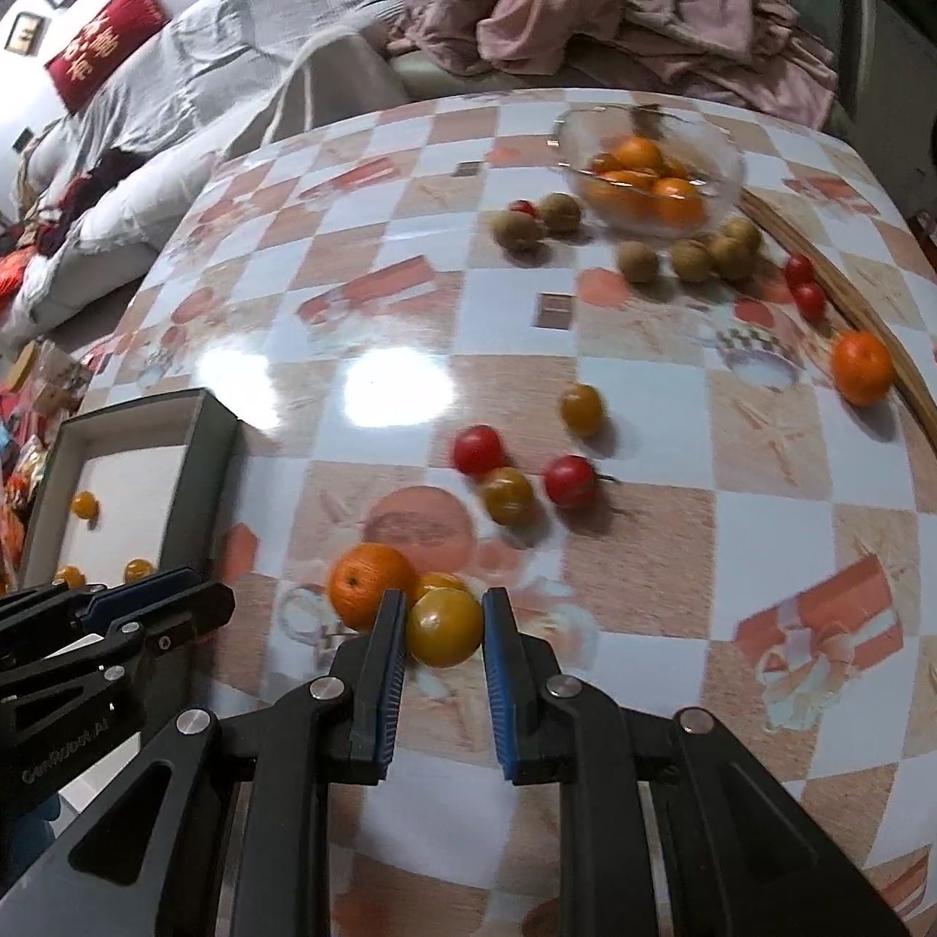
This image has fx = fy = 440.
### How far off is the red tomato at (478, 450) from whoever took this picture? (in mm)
184

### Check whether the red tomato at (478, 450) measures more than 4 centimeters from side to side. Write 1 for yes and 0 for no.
0

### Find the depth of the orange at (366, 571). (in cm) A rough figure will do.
17

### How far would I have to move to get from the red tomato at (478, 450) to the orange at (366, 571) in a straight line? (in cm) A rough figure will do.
7

